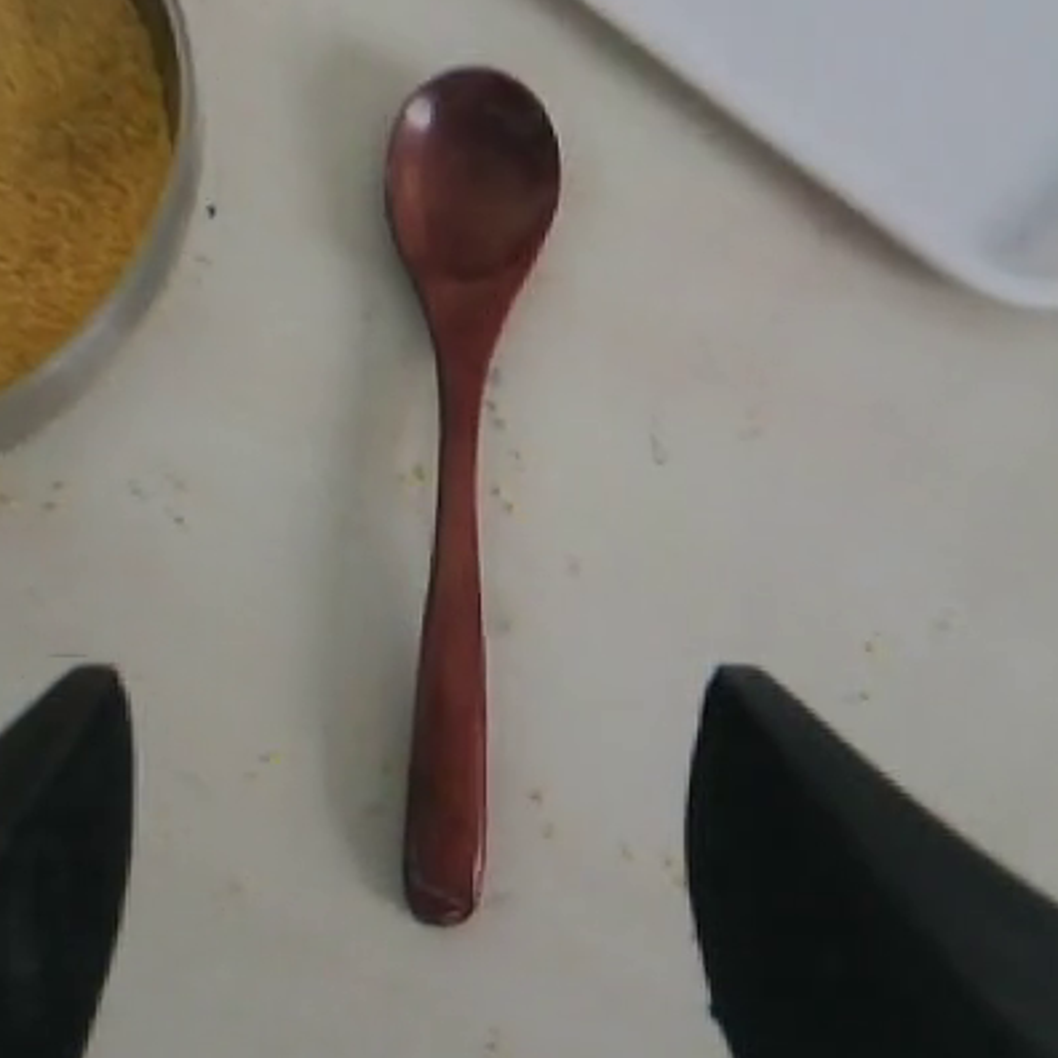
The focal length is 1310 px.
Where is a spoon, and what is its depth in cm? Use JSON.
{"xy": [474, 156], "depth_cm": 29.4}
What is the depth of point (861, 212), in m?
0.305
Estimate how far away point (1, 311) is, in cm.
24.1
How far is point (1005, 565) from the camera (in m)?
0.279
